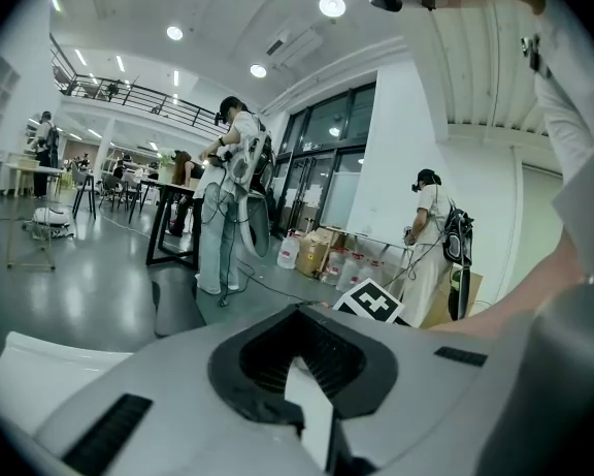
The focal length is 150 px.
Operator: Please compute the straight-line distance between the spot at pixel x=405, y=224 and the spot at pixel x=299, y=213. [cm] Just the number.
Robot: 258.2
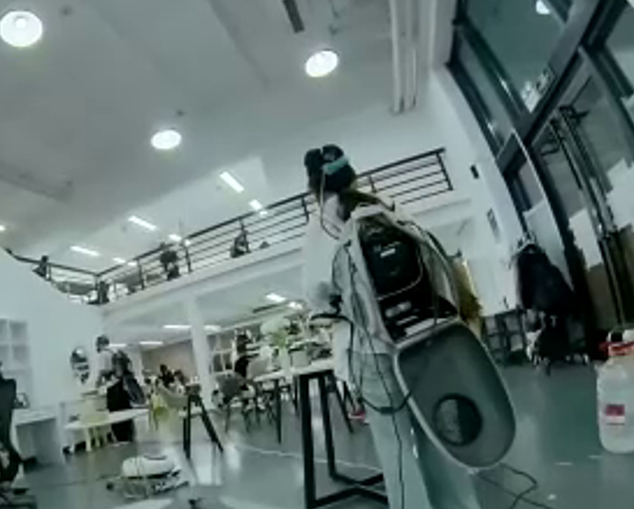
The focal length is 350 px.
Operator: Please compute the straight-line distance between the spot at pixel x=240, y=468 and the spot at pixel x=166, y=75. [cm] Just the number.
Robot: 578.5
